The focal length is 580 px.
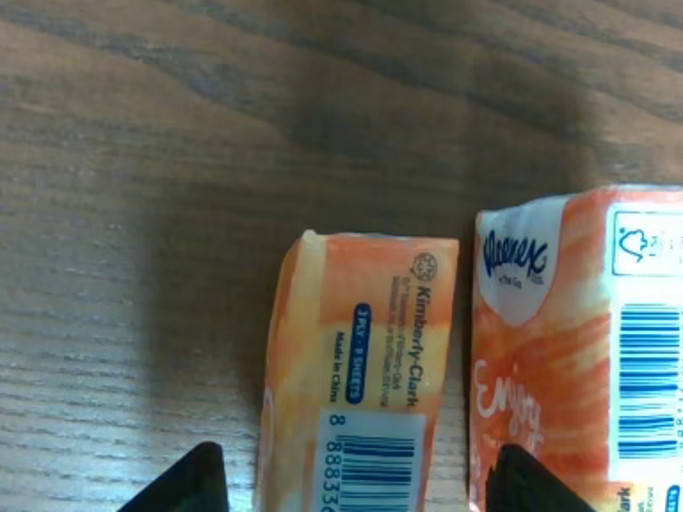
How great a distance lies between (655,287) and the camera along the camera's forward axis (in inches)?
3.64

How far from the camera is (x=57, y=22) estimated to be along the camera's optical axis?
12.8cm

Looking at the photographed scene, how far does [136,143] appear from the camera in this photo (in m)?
0.130

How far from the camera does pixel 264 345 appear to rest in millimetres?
134

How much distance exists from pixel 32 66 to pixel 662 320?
0.134 meters

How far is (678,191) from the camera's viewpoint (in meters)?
0.094

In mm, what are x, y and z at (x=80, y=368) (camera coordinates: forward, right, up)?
(127, -57, -25)

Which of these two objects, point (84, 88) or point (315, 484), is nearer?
point (315, 484)

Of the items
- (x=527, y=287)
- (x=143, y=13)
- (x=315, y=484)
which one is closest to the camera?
(x=315, y=484)

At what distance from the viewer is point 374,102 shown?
0.139m

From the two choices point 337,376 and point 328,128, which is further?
point 328,128

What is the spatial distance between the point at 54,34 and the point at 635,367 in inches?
5.25

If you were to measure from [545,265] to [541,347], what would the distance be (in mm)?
15

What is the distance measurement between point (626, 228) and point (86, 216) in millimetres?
108

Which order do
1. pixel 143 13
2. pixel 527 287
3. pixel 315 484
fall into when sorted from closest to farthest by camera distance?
pixel 315 484, pixel 527 287, pixel 143 13

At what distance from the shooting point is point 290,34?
136 millimetres

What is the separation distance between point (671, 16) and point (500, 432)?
0.119 m

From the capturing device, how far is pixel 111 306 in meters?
0.129

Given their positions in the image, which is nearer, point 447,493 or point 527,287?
point 527,287

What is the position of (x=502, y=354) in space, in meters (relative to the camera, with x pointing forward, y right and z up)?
(0.121, 0.034, -0.021)

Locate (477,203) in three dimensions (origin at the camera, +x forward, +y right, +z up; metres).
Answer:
(0.143, 0.034, 0.013)

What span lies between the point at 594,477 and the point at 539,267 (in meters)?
0.037

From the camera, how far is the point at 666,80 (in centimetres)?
15.2
